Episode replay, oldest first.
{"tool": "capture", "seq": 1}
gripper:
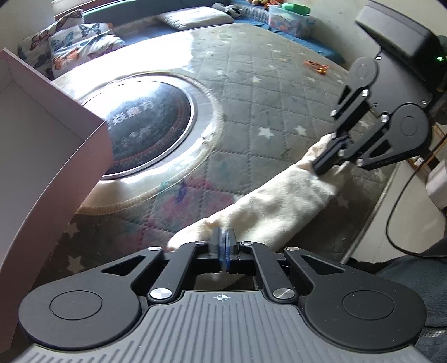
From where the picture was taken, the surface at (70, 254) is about 17.8 centimetres away.
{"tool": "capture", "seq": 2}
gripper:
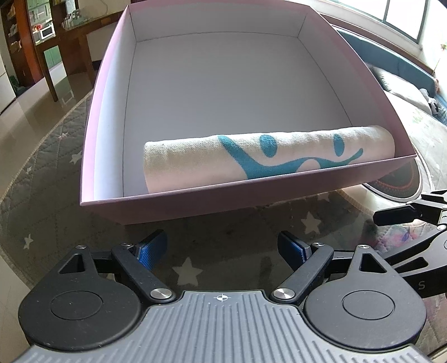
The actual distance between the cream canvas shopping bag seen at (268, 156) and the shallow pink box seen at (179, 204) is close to 6.9 centimetres.
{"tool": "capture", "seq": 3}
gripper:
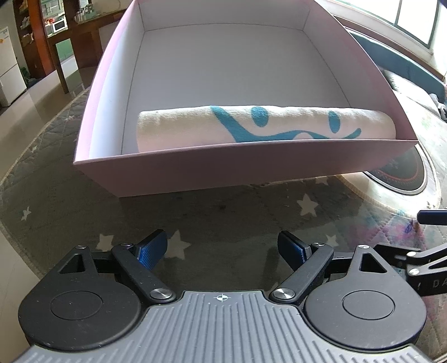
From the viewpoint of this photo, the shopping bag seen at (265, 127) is 14.1 centimetres away.
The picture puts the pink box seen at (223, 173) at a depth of 16.0 centimetres.
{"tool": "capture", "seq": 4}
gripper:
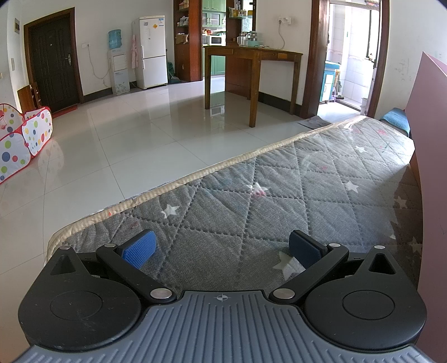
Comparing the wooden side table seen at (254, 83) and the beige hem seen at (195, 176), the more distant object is the wooden side table.
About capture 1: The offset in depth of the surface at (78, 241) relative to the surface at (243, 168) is -6.6 centimetres.
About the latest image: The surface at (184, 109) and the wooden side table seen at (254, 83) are 108.9 centimetres apart.
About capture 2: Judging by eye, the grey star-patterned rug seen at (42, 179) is 22.4 centimetres from the camera.
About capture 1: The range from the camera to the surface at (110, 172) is 24.4 centimetres.
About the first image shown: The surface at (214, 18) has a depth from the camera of 149.4 centimetres.
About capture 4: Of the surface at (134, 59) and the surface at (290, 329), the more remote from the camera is the surface at (134, 59).
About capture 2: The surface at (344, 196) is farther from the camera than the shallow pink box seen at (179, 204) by 7.9 centimetres.
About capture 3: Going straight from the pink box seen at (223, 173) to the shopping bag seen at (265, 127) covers 4.7 centimetres.
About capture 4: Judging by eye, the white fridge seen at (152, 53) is 330.4 centimetres from the camera.
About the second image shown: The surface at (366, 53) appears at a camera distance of 143.2 centimetres.
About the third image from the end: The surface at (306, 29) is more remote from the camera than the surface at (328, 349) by 24.3 centimetres.
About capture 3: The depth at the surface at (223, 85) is 24.4 centimetres.
